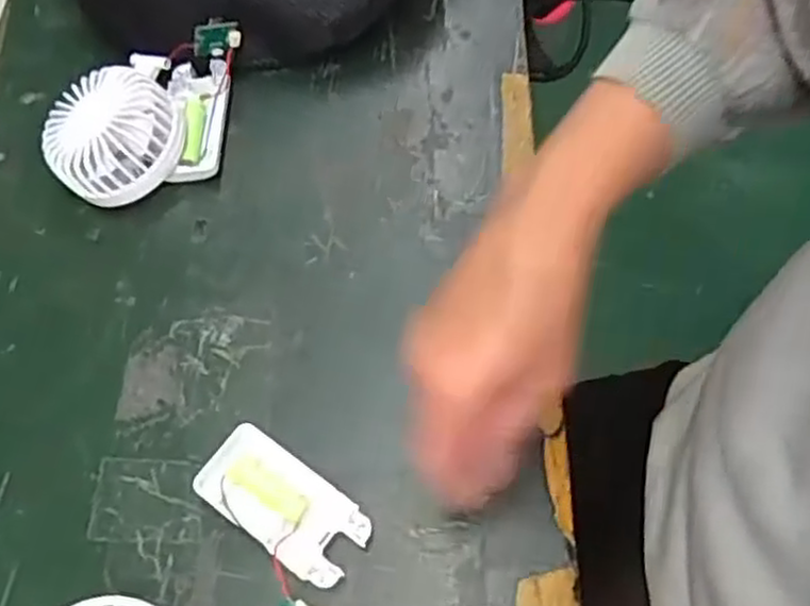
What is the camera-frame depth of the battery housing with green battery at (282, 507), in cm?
41.4
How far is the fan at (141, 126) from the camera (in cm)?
51.7
